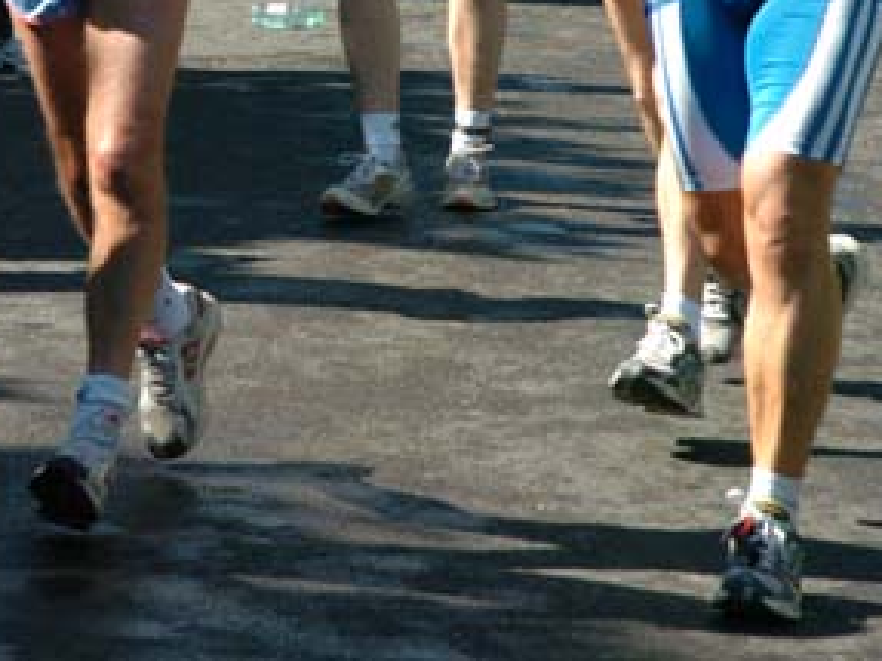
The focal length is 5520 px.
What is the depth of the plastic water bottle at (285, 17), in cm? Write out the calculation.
Endpoints: (252, 15), (327, 15)
Real size ≈ 27.6 cm
Size in the image = 327 − 252 = 75 px
Depth = focal length × real size ÷ size in the image = 5520 × 27.6 ÷ 75 = 2031.4 cm
